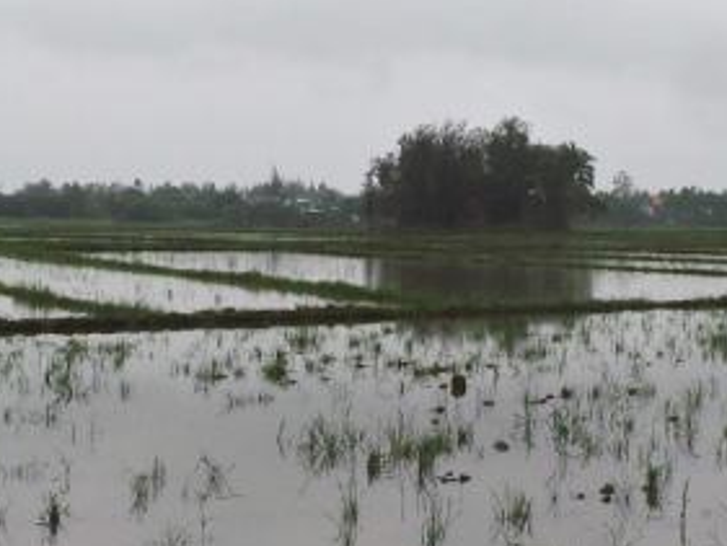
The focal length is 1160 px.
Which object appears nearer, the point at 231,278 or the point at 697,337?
the point at 697,337

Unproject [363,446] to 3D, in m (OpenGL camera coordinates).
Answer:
(0.03, -1.27, -8.79)

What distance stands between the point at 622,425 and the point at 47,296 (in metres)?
13.1

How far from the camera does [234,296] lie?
863 inches

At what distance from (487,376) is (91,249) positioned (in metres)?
27.6

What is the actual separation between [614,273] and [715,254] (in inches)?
417

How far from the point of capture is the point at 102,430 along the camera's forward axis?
9.71 meters

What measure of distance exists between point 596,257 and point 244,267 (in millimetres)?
12036

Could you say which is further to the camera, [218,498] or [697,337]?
[697,337]

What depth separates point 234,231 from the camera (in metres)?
63.5

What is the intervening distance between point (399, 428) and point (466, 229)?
54345 millimetres

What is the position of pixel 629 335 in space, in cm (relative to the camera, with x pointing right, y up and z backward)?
(376, -89, -1613)

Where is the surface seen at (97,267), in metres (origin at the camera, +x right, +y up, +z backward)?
(-6.22, 0.18, -29.43)

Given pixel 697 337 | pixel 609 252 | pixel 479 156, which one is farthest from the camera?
pixel 479 156

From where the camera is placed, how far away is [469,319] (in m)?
18.3

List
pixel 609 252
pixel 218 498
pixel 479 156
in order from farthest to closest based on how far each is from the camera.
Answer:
1. pixel 479 156
2. pixel 609 252
3. pixel 218 498

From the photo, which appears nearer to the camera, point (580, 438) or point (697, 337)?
point (580, 438)

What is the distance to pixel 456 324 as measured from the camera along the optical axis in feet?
57.6

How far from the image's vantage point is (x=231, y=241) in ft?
150

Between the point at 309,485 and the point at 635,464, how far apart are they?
2.26 metres

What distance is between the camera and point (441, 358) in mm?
13685

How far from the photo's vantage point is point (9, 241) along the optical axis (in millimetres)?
42398

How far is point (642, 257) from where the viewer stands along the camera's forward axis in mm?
36586
